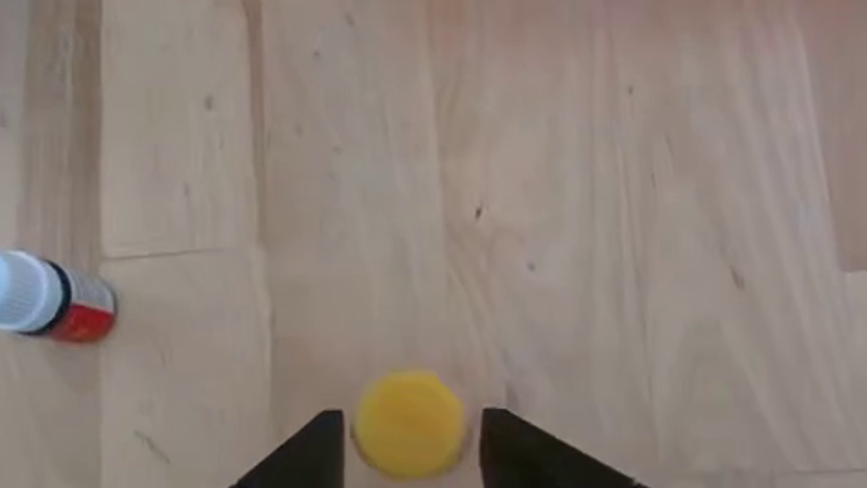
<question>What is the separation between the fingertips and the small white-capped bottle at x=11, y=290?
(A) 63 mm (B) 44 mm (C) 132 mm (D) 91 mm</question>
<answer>D</answer>
